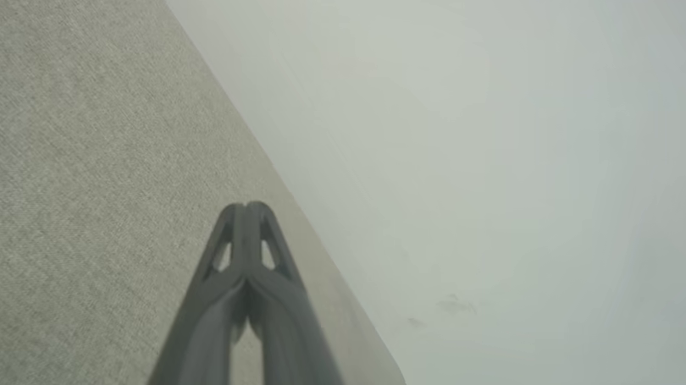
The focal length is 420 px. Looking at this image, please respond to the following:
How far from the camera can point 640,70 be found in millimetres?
650

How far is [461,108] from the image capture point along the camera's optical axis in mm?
670

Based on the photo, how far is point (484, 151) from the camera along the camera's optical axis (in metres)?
0.716

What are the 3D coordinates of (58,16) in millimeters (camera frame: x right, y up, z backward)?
(-161, 101, -208)

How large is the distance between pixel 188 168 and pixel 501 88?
1.711ft

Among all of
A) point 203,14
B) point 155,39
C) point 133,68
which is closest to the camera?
point 133,68

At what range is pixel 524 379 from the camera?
110.9 centimetres

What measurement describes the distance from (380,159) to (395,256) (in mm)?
228

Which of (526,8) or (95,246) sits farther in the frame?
(526,8)

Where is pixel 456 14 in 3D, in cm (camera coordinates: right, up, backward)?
(15.2, 24.1, -58.8)

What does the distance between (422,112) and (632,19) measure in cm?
29.0

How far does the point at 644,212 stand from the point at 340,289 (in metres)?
0.601

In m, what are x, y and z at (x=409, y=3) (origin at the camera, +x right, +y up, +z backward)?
(0.088, 0.254, -0.575)

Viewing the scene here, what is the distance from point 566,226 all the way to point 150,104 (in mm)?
770

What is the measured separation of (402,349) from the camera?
102.8 cm

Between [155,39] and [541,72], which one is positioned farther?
[541,72]

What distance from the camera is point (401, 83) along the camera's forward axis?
63.9 cm

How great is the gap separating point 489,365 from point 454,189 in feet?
1.809

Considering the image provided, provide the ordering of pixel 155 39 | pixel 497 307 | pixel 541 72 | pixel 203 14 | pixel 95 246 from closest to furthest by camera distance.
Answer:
pixel 95 246
pixel 155 39
pixel 203 14
pixel 541 72
pixel 497 307

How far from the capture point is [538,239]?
0.832m

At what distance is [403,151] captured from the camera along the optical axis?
70.8 centimetres

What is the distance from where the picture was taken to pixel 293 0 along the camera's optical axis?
56.0 centimetres

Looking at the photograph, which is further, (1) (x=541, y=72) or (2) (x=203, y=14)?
(1) (x=541, y=72)
